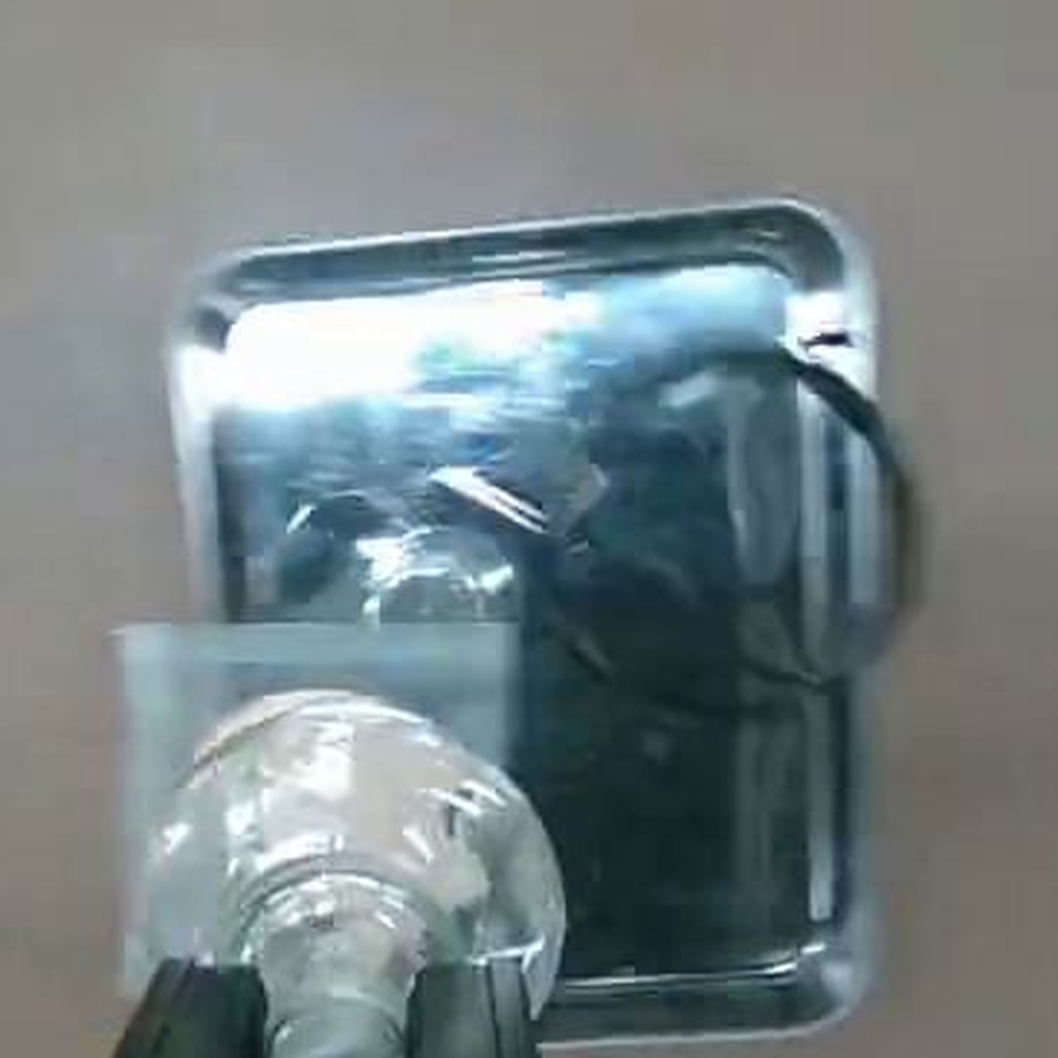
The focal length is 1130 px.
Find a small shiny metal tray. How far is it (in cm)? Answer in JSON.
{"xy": [566, 433], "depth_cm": 35.3}
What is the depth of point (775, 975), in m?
0.377
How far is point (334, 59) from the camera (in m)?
0.338
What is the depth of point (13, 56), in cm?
34.5
